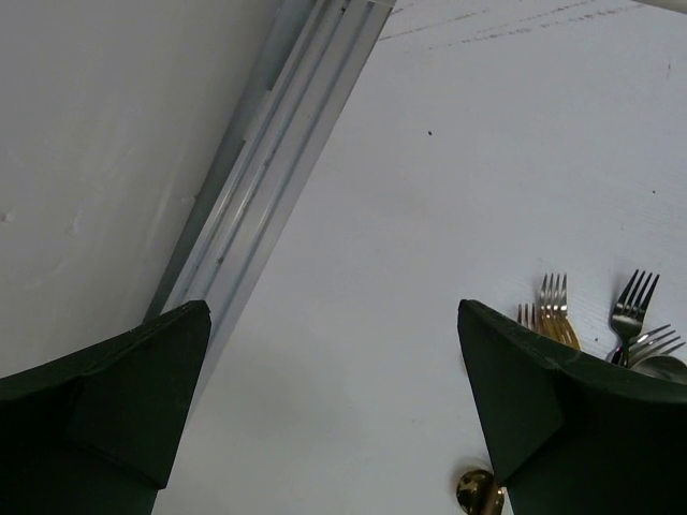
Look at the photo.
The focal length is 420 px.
Question: does the camera sit more than 0.7 meters from the spot at <483, 98>
(yes/no)
Answer: No

Question: Let me know the depth of the spot at <560, 330>. Report lengths in meters. Round it. Use a full sentence.
Answer: The camera's distance to the spot at <560, 330> comes out to 0.38 meters.

Question: Range to the spot at <410, 247> in meters? Round it. Use a full sentence.
Answer: The spot at <410, 247> has a depth from the camera of 0.42 meters.

